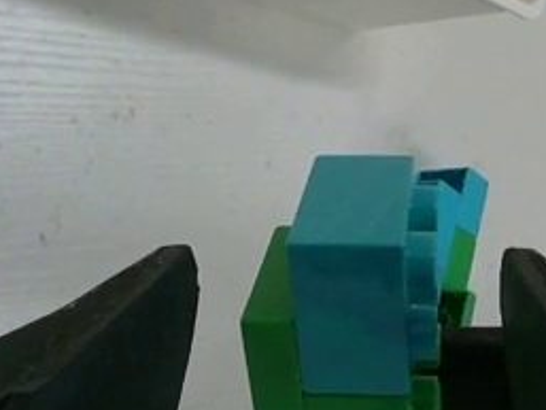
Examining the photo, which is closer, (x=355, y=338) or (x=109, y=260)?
(x=355, y=338)

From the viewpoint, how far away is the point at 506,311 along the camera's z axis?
140mm

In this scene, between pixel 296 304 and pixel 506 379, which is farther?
pixel 506 379

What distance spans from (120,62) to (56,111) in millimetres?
32

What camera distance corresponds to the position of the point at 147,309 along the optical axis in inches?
4.72

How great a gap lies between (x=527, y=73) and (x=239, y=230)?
0.250 meters

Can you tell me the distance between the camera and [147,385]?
121 mm

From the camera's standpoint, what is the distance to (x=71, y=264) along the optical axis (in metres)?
0.301

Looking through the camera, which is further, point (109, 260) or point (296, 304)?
point (109, 260)

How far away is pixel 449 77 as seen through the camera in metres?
0.448

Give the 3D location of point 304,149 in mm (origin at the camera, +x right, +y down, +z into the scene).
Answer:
(15, -25, 375)

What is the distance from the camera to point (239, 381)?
346mm

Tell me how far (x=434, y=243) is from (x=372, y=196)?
14mm

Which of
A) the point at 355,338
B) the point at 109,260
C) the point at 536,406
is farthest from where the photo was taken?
the point at 109,260

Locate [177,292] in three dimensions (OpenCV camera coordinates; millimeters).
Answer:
(-15, 14, 137)

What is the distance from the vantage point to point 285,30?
1.213ft

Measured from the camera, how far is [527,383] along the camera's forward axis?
120 millimetres

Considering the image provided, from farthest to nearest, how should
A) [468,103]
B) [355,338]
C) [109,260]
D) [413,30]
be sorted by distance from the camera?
[468,103], [413,30], [109,260], [355,338]

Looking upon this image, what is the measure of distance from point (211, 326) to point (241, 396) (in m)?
0.033

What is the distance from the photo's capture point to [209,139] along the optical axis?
34.1 centimetres

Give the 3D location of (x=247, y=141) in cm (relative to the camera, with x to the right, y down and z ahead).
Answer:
(-1.0, -2.7, 35.4)

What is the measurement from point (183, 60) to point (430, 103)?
0.156 metres

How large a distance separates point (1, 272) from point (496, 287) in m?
0.285
